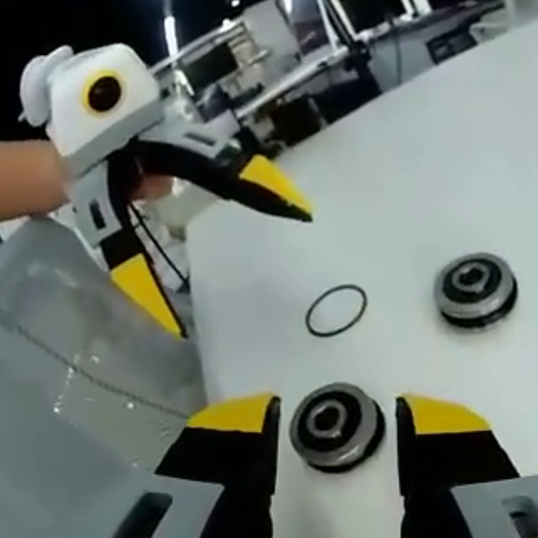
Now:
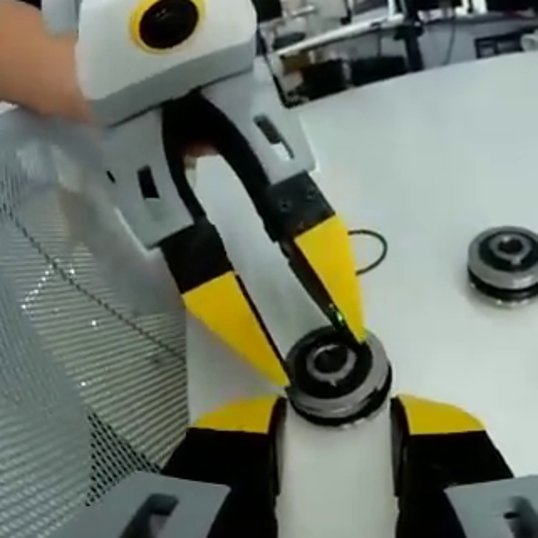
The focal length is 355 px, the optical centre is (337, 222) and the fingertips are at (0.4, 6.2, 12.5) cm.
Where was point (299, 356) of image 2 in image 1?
[300, 419]
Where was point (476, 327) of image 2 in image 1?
[457, 355]
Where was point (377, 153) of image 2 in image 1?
[347, 199]
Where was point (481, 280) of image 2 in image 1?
[451, 316]
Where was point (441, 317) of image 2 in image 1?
[422, 353]
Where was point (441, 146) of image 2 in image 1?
[403, 178]
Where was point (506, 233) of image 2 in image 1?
[467, 264]
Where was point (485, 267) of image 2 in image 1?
[451, 303]
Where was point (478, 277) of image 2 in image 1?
[448, 313]
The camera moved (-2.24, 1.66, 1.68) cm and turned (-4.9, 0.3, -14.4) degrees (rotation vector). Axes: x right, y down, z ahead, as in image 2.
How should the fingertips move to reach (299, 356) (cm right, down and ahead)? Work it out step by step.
In image 1: (300, 419)
Lens distortion: too large to triangulate
Depth ≈ 13.2 cm
Right of the camera ≈ -1.5 cm
Down from the camera ≈ 5.3 cm
From the fingertips = (right, down, depth) - fingertips = (-1.5, 5.3, 13.2) - (0.4, 6.2, 12.5) = (-1.9, -0.9, 0.7) cm
If I closed now, would that point be between the fingertips? maybe
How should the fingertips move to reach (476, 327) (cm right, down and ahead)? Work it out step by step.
In image 1: (457, 355)
Lens distortion: too large to triangulate
Depth ≈ 14.5 cm
Right of the camera ≈ 6.2 cm
Down from the camera ≈ 4.7 cm
From the fingertips = (right, down, depth) - fingertips = (6.2, 4.7, 14.5) - (0.4, 6.2, 12.5) = (5.8, -1.5, 2.0) cm
If I closed now, would that point be between the fingertips? no
